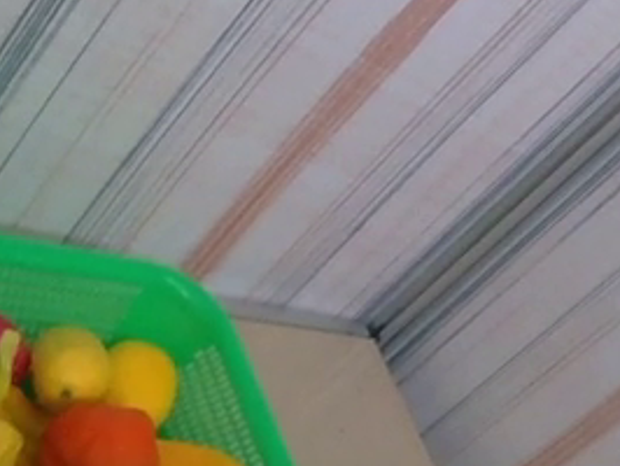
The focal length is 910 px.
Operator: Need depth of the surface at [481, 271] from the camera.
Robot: ~41.5in
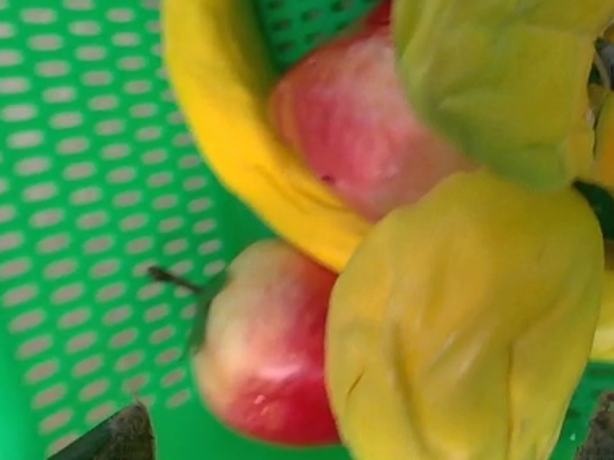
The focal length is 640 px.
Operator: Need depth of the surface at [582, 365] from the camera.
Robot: ~4.0in
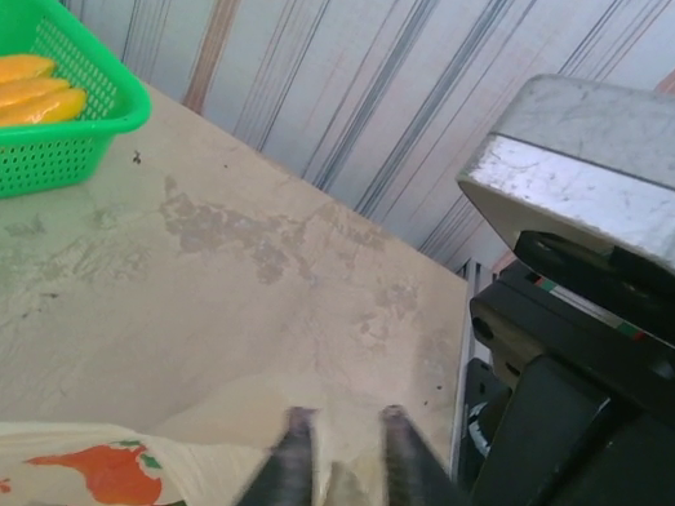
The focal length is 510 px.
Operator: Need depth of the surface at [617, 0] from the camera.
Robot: ~21.9in
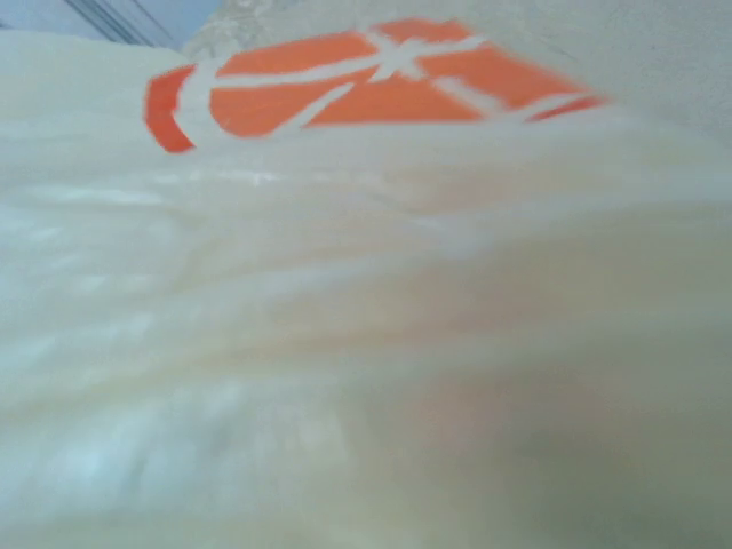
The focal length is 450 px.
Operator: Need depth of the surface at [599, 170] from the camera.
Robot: ~12.7in
